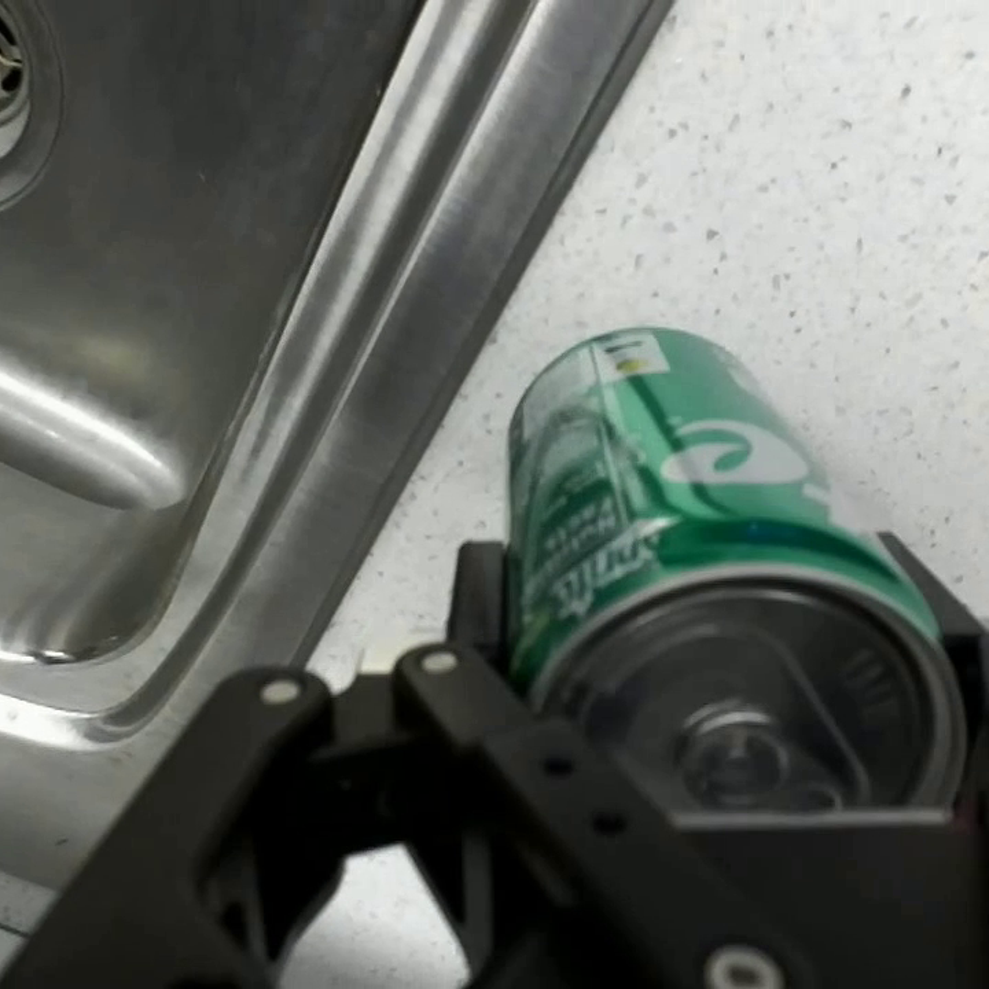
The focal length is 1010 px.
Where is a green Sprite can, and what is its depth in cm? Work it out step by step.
Location: (724, 633)
Opposite edges: (510, 575), (898, 566)
Size in the image = √((898 - 510)² + (575 - 566)²) = 388 px
Actual size ≈ 5.3 cm
Distance = focal length × actual size / size in the image = 1010 × 5.3 / 388 = 13.8 cm
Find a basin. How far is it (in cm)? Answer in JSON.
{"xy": [65, 258], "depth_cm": 40.1}
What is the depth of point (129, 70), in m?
0.367
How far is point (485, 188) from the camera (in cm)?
24.0
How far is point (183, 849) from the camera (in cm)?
9.2
